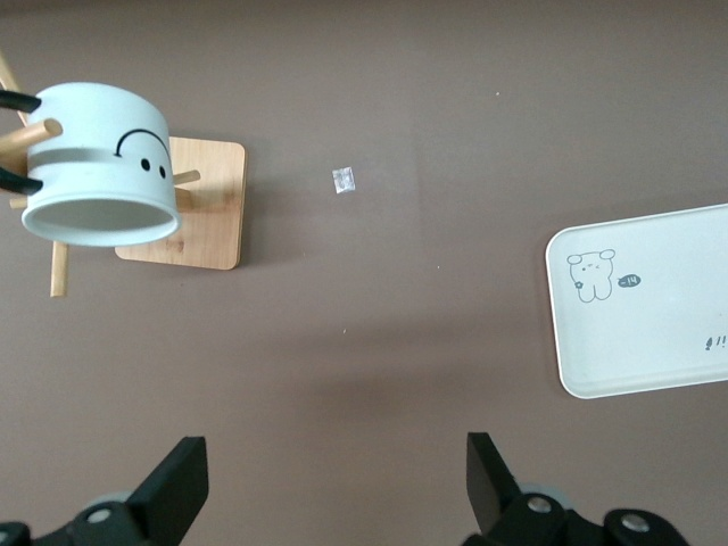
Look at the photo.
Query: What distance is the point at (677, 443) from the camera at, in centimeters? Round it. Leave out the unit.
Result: 56
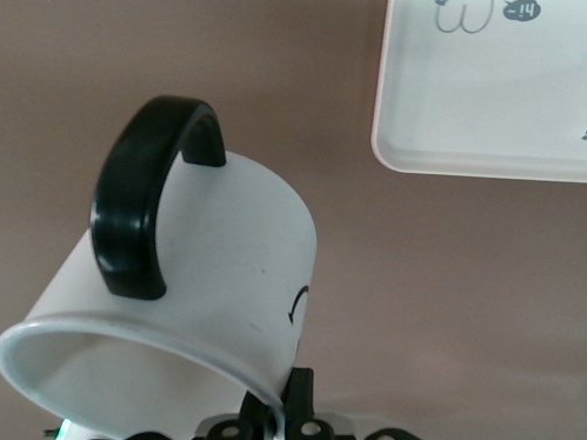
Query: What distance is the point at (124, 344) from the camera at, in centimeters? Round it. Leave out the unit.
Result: 18
